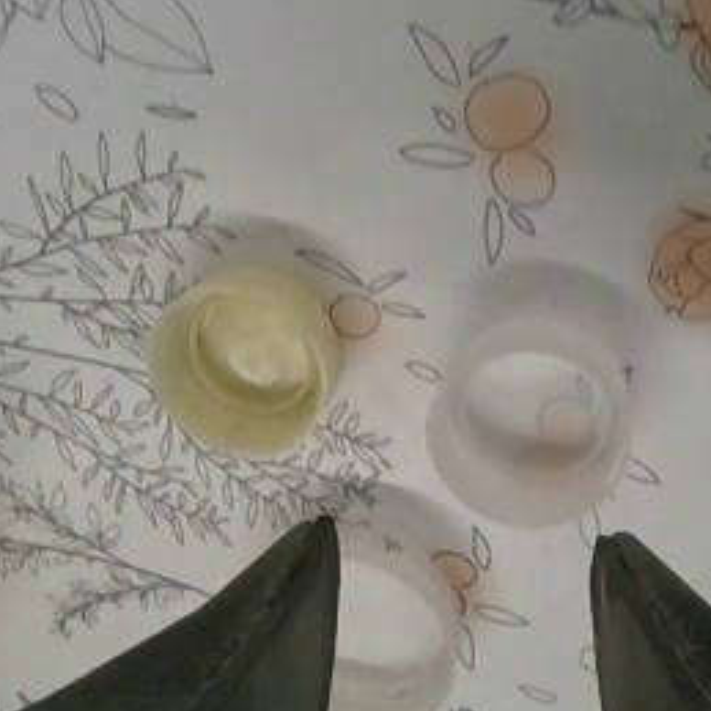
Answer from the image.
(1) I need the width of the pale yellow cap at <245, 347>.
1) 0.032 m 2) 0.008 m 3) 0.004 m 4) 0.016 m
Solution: 1) 0.032 m
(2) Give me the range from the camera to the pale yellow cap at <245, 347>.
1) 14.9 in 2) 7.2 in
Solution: 2) 7.2 in
